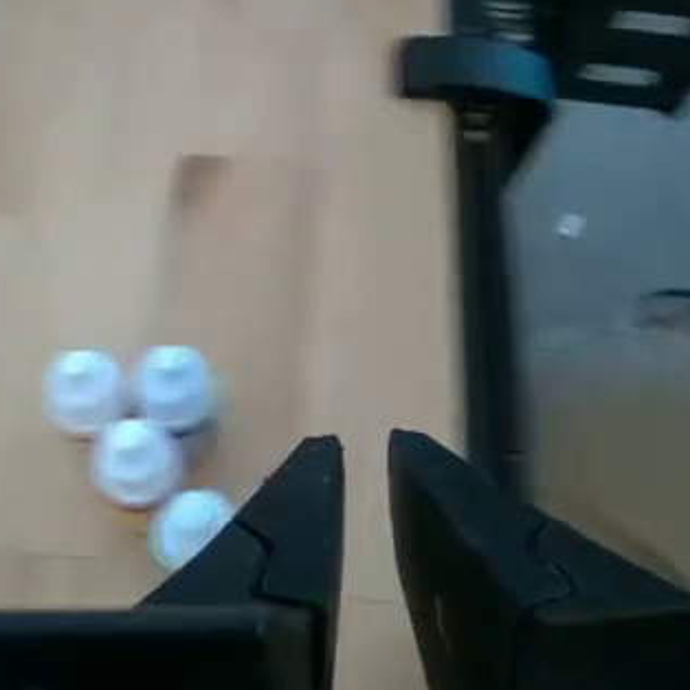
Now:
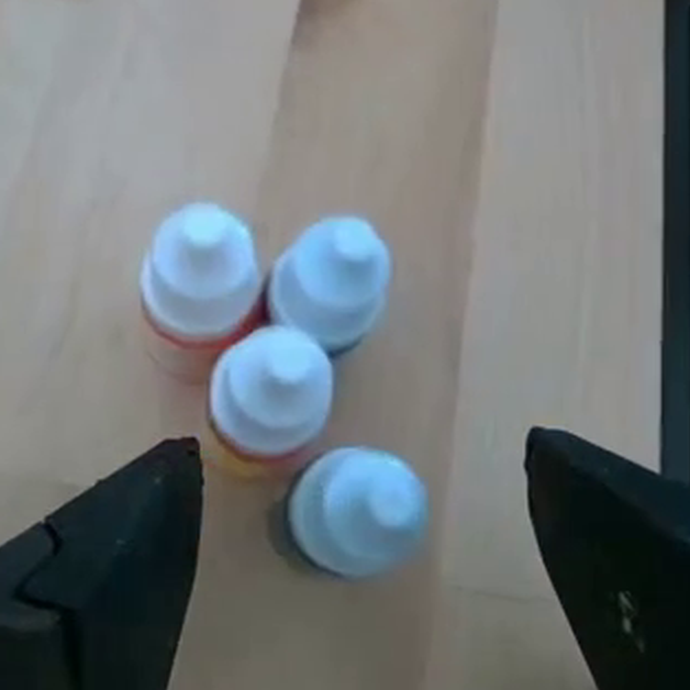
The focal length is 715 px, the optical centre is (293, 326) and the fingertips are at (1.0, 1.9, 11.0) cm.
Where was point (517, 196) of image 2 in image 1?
[342, 309]
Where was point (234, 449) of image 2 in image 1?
[115, 503]
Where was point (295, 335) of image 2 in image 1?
[139, 423]
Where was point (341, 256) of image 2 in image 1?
[163, 369]
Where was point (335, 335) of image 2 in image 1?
[173, 421]
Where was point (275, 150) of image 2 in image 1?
[160, 300]
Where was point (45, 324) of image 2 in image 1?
[3, 440]
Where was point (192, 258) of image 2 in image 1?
[70, 383]
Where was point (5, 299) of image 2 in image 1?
out of view
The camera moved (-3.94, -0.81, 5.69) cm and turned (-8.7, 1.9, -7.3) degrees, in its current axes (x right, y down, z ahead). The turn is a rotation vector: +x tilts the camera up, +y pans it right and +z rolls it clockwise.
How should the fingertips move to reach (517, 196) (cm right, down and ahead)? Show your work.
In image 1: (342, 309)
Lens distortion: small
With the camera's turn undone = (342, 309) rotated by (8.7, -1.9, 7.3) degrees = (328, 205)
Shift in x = 328 - 517 = -189 px
Pixels from centre = 328 - 293 = 35 px
Depth = (focal length * move right - pixels from centre * move ahead) / shift = (715 * (-3.94) - 35 * 5.69) / (-189) = (-2817.1 - 199.15) / (-189) = -3016.25 / (-189) = 16.0 cm
Right of the camera = (x - centre x) * depth / focal length = (517 - 293) * 16.0 / 715 = 5.0 cm
Down from the camera = (y - centre y) * depth / focal length = (196 - 326) * 16.0 / 715 = -2.9 cm
Offset = (right, down, depth) - fingertips = (5.0, -2.9, 16.0) - (1.0, 1.9, 11.0) = (4.0, -4.8, 5.0) cm
Between the fingers? no
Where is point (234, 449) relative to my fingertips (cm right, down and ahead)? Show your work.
In image 1: (115, 503)
Lens distortion: small
With the camera's turn undone = (115, 503) rotated by (8.7, -1.9, 7.3) degrees = (80, 368)
Shift in x = 80 - 234 = -154 px
Pixels from centre = 80 - 293 = -213 px
Depth = (focal length * move right - pixels from centre * move ahead) / shift = (715 * (-3.94) - (-213) * 5.69) / (-154) = (-2817.1 - (-1211.97)) / (-154) = -1605.13 / (-154) = 10.4 cm
Right of the camera = (x - centre x) * depth / focal length = (234 - 293) * 10.4 / 715 = -0.9 cm
Down from the camera = (y - centre y) * depth / focal length = (449 - 326) * 10.4 / 715 = 1.8 cm
Offset = (right, down, depth) - fingertips = (-0.9, 1.8, 10.4) - (1.0, 1.9, 11.0) = (-1.9, -0.1, -0.6) cm
Between the fingers? yes
